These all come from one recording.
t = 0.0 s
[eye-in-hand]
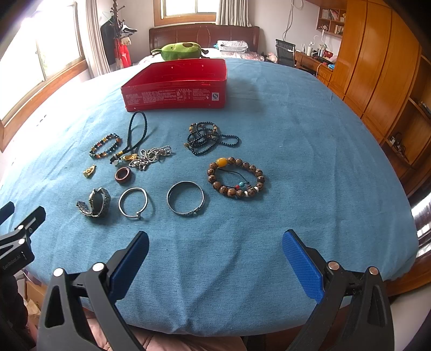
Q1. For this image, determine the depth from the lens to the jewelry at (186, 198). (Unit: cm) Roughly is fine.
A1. About 22cm.

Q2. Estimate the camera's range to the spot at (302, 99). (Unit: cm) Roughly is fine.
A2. About 41cm.

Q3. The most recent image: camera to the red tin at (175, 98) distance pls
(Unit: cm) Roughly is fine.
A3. About 32cm.

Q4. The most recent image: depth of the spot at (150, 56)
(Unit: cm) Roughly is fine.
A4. About 183cm.

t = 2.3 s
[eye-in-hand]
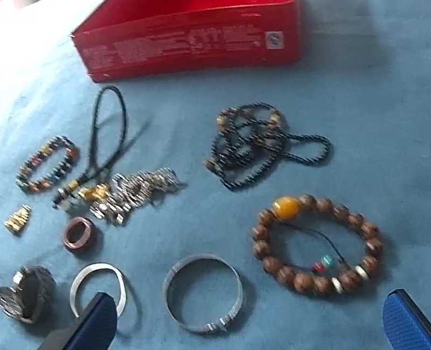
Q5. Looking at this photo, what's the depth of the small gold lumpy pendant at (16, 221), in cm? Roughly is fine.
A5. About 26cm.

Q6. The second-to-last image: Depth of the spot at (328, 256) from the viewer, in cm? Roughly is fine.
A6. About 17cm.

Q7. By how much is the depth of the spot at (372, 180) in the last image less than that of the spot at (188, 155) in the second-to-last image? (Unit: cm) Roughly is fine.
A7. 4cm.

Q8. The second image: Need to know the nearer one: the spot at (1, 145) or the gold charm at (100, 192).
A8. The gold charm at (100, 192).

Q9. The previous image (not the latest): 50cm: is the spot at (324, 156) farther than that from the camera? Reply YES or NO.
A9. NO.

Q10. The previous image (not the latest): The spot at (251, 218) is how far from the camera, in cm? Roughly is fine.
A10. About 20cm.

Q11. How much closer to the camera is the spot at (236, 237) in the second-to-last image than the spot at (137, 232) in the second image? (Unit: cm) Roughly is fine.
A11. 4cm.

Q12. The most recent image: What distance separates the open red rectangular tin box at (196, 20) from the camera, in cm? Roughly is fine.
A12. About 29cm.

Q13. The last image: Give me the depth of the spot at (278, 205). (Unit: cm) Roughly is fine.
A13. About 21cm.

